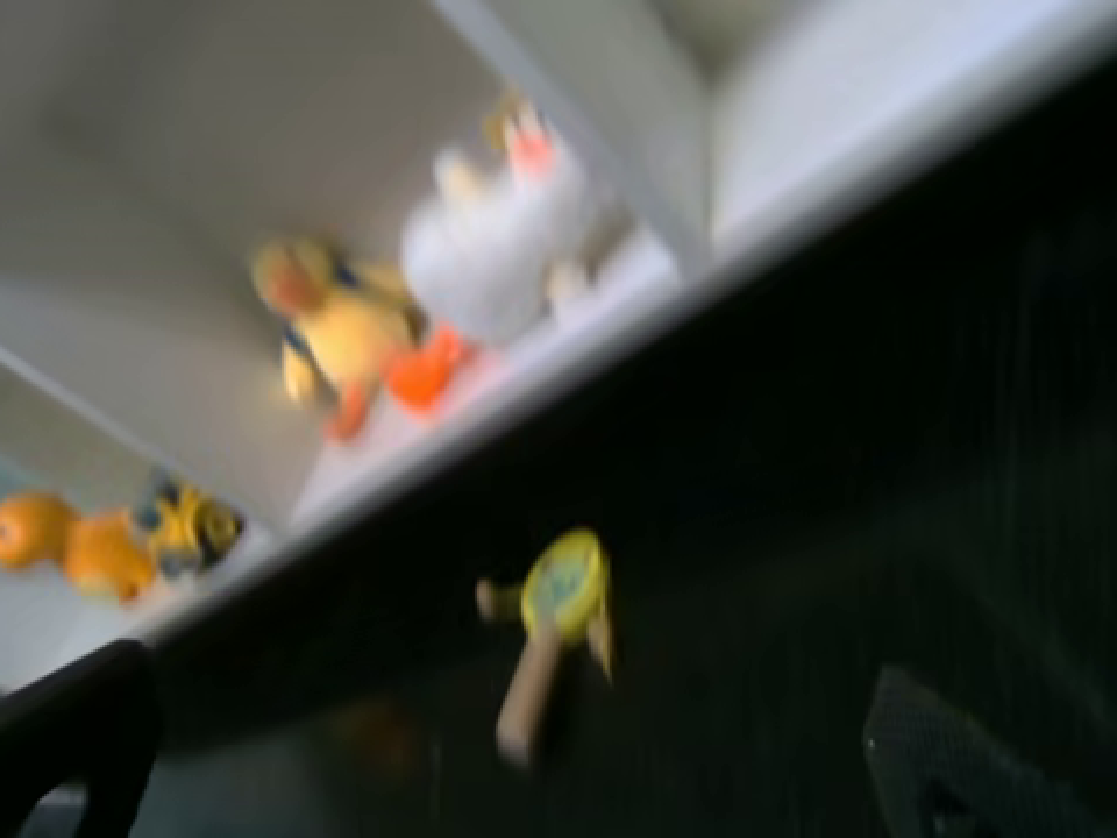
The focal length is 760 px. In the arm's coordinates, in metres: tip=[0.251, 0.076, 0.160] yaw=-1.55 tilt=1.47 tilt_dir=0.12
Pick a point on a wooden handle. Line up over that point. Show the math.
Wooden handle: pixel (524, 701)
Where the gripper would land: below the picture
Offset right in the picture ≈ -0.145 m
Offset up in the picture ≈ 0.128 m
Picture right, in the arm's axes = (cos(yaw), sin(yaw)) = (cos(-1.55), sin(-1.55)) = (0.021, -1.000)
Picture up, in the arm's axes = (-sin(yaw), cos(yaw)) = (1.000, 0.021)
Move = offset right × picture right + offset up × picture up = -0.145 × (0.021, -1.000) + 0.128 × (1.000, 0.021) = (0.125, 0.148) m
Goal = tip + move = (0.251, 0.076) + (0.125, 0.148) = (0.376, 0.224) m
Length of the move = √(0.125² + 0.148²) = 0.194 m
Already lined up (within 0.02 m)? 0.194 ≥ 0.02, so no
